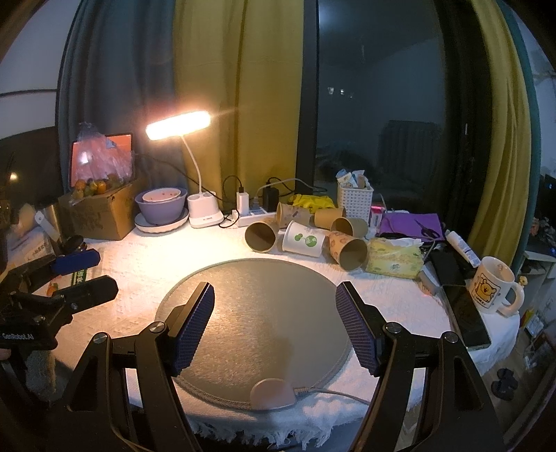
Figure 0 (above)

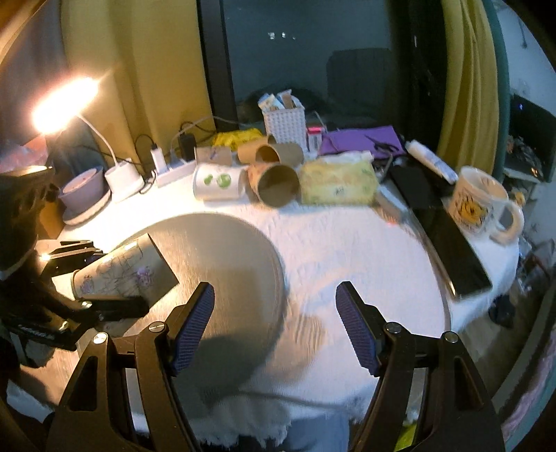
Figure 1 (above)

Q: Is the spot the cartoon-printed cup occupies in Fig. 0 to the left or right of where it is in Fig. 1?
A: right
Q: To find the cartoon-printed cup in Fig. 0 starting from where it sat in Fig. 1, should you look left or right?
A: right
